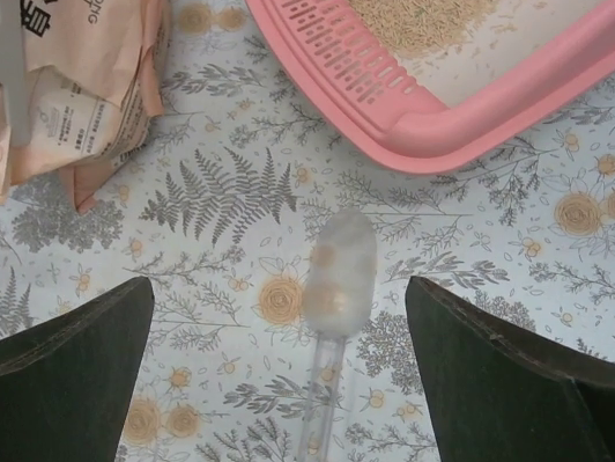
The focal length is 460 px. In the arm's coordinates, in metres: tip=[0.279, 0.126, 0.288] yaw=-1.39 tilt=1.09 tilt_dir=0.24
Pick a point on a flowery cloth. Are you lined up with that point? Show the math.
Flowery cloth: pixel (538, 232)
Spot straight below the gripper: (319, 316)
Gap right in the picture ≈ 0.197 m
Gap up in the picture ≈ 0.074 m
Picture right, in the arm's axes = (cos(yaw), sin(yaw)) = (cos(-1.39), sin(-1.39)) = (0.180, -0.984)
Picture up, in the arm's axes = (-sin(yaw), cos(yaw)) = (0.984, 0.180)
Move = gap right × picture right + gap up × picture up = 0.197 × (0.180, -0.984) + 0.074 × (0.984, 0.180) = (0.108, -0.181) m
Goal = tip + move = (0.279, 0.126) + (0.108, -0.181) = (0.387, -0.055) m
Distance to move = √(0.108² + (-0.181)²) = 0.211 m
Lined up (within 0.02 m)? 0.211 ≥ 0.02, so no
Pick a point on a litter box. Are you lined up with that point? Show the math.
Litter box: pixel (422, 116)
Spot straight below the gripper: (319, 316)
Gap right in the picture ≈ 0.083 m
Gap up in the picture ≈ 0.140 m
Picture right, in the arm's axes = (cos(yaw), sin(yaw)) = (cos(-1.39), sin(-1.39)) = (0.180, -0.984)
Picture up, in the arm's axes = (-sin(yaw), cos(yaw)) = (0.984, 0.180)
Move = gap right × picture right + gap up × picture up = 0.083 × (0.180, -0.984) + 0.140 × (0.984, 0.180) = (0.153, -0.056) m
Goal = tip + move = (0.279, 0.126) + (0.153, -0.056) = (0.432, 0.070) m
Distance to move = √(0.153² + (-0.056)²) = 0.163 m
Lined up (within 0.02 m)? 0.163 ≥ 0.02, so no
